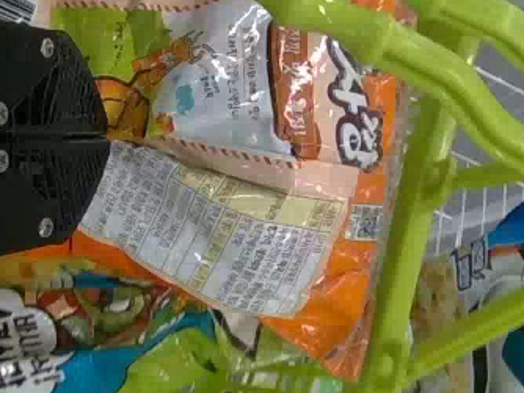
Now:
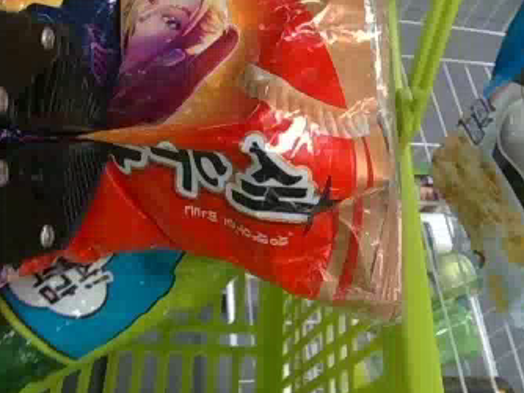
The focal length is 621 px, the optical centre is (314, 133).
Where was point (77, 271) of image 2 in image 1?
[31, 363]
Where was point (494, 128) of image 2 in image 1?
[482, 287]
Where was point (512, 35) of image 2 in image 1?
out of view
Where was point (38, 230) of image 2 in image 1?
on the gripper
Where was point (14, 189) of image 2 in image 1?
on the gripper
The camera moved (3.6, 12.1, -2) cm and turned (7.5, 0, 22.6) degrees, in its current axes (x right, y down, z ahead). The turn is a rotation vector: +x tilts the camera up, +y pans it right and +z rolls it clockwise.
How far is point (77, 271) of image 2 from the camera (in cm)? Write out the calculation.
Match in image 1: (31, 363)
Lens distortion: small
Corrected for the turn = (31, 363) rotated by (-7.5, 0, -22.6) degrees = (145, 559)
Shift in y = 559 − 271 = 288 px
Pixels from centre = 559 − 133 = 426 px
Depth = (focal length × move down − pixels from centre × move ahead) / shift = (621 × 12.1 − 426 × (-2)) / 288 = (7514.1 − (-852)) / 288 = 8366.1 / 288 = 29.0 cm
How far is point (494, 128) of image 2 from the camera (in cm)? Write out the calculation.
Match in image 1: (482, 287)
Lens distortion: small
Corrected for the turn = (482, 287) rotated by (-7.5, 0, -22.6) degrees = (552, 294)
Shift in y = 294 − 128 = 166 px
Pixels from centre = 294 − 133 = 161 px
Depth = (focal length × move down − pixels from centre × move ahead) / shift = (621 × 12.1 − 161 × (-2)) / 166 = (7514.1 − (-322)) / 166 = 7836.1 / 166 = 47.2 cm
